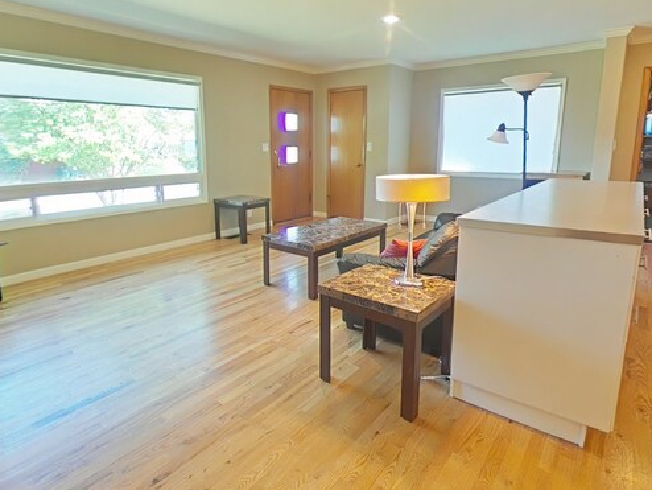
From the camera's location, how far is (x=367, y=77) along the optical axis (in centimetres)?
612

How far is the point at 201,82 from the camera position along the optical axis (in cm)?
485

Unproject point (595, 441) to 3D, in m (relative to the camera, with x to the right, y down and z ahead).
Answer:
(1.18, 0.85, 1.90)

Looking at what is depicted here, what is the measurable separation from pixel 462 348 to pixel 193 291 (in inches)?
94.0

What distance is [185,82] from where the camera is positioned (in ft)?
15.4

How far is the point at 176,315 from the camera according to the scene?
305 centimetres

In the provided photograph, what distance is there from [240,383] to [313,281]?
132 centimetres

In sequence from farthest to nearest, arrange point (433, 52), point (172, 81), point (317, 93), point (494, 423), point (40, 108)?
point (317, 93)
point (433, 52)
point (172, 81)
point (40, 108)
point (494, 423)

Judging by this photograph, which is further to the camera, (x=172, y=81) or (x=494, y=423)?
(x=172, y=81)

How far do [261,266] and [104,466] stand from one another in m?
2.72

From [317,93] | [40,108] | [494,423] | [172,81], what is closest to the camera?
[494,423]

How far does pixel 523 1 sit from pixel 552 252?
2877 millimetres

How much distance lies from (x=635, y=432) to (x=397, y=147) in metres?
5.03

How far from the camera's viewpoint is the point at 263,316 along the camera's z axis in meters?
3.08

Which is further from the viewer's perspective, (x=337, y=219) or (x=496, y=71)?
(x=496, y=71)

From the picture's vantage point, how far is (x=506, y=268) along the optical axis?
1.86m

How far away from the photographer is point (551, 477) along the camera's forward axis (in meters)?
1.70

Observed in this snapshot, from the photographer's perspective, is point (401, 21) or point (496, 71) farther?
point (496, 71)

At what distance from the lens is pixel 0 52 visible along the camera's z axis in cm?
316

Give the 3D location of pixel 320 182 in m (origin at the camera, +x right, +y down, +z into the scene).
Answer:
(-0.12, -1.13, 7.07)

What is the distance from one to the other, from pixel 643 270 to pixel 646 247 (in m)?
1.34

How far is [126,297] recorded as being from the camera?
3353mm

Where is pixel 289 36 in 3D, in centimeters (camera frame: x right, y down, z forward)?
(-43, -243, 443)
